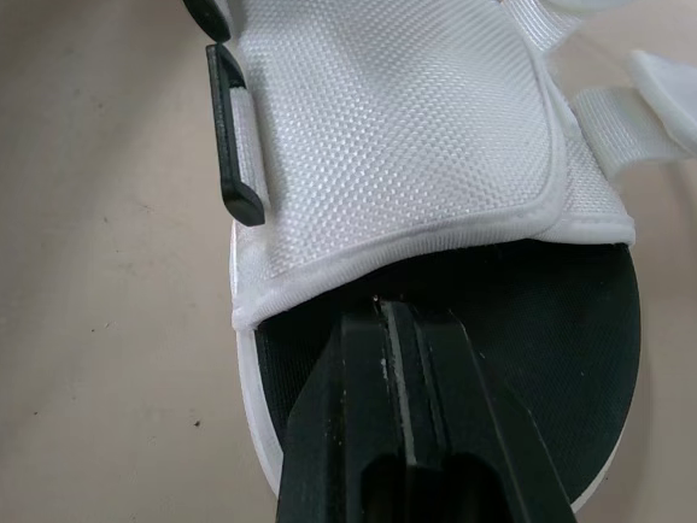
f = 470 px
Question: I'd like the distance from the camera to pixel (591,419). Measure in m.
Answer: Approximately 0.106 m.

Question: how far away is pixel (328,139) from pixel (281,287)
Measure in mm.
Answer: Straight line: 31 mm.

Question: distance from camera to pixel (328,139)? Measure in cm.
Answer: Pixel (328,139) sits about 9.4 cm away.

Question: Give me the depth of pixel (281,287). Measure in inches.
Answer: About 3.4 in.

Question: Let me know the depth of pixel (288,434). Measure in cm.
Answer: Approximately 6.4 cm.

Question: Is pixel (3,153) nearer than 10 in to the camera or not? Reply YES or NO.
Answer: YES.

